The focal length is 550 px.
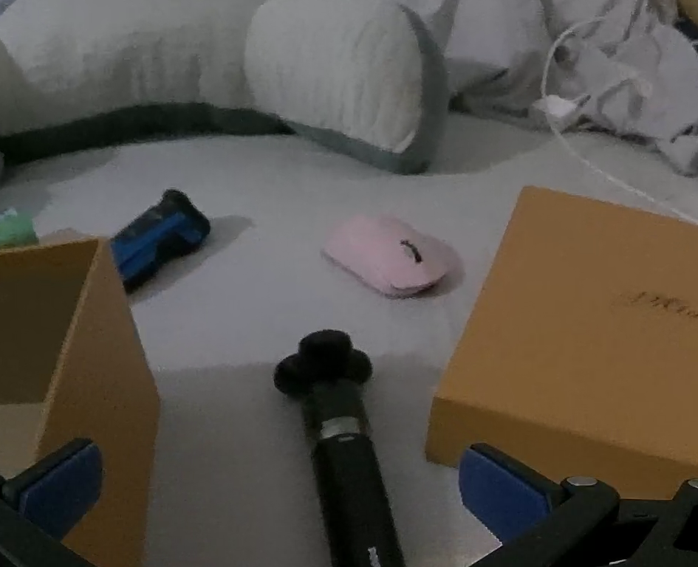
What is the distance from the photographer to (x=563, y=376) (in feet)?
0.832

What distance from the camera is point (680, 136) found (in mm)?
615

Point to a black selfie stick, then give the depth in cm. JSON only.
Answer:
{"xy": [347, 469], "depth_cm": 24.2}

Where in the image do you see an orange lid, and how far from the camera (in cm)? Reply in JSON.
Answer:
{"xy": [649, 365], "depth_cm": 25.6}

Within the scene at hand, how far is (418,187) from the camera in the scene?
539 mm

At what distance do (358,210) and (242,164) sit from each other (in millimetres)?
175

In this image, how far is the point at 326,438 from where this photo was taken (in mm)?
260

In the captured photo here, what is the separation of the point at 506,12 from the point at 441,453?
2.225 feet

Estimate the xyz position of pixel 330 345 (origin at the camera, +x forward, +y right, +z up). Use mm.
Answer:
(290, -10, -32)

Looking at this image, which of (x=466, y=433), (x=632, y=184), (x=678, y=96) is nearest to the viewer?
(x=466, y=433)

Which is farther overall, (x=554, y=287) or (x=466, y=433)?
(x=554, y=287)

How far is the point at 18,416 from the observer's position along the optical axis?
28.7cm

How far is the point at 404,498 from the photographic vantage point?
10.11 inches

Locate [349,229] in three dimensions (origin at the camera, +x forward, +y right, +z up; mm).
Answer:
(428, 0, 42)

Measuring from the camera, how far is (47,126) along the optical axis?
2.069 ft

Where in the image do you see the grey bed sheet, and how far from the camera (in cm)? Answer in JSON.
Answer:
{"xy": [257, 255], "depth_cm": 44.4}

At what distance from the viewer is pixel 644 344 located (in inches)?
10.60

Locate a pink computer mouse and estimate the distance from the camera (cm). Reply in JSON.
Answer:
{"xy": [391, 259], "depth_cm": 39.0}

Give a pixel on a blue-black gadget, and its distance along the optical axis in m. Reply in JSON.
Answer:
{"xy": [159, 239], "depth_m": 0.418}

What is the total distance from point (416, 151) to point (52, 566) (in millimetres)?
528

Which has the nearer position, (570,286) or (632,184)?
(570,286)

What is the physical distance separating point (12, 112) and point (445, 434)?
2.140ft
